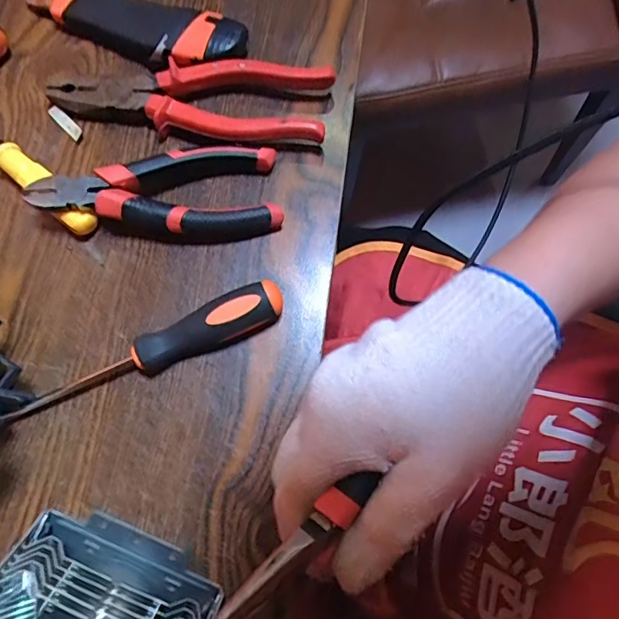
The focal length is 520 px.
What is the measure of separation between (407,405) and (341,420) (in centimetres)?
2.9

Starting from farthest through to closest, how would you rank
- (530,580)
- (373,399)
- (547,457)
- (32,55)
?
1. (32,55)
2. (547,457)
3. (530,580)
4. (373,399)

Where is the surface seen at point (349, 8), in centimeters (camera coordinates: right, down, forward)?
(3.0, -22.6, 39.0)

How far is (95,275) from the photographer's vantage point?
34.2 cm

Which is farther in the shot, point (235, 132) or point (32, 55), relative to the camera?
point (32, 55)

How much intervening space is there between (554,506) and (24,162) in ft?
1.30

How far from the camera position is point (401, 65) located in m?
1.07

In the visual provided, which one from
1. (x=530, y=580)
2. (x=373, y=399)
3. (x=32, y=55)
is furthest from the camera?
(x=32, y=55)

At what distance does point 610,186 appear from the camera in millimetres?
268

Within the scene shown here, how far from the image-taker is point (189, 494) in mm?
311

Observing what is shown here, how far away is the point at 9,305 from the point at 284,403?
19.0 centimetres

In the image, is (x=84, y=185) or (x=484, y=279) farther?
(x=84, y=185)

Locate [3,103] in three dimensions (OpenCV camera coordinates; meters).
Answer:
(-0.219, -0.147, 0.371)

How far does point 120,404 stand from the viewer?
324mm

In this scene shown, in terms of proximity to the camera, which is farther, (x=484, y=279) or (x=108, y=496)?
(x=108, y=496)

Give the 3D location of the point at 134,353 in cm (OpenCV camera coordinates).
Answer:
(-10.5, 2.7, 31.2)

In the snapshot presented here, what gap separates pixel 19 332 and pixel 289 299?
175mm

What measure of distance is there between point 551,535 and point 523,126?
697 mm

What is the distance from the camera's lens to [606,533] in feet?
0.85

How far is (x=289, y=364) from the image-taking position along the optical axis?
327mm

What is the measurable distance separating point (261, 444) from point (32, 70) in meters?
0.31

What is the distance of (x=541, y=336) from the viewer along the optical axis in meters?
0.22

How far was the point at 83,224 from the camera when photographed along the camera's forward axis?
336 mm
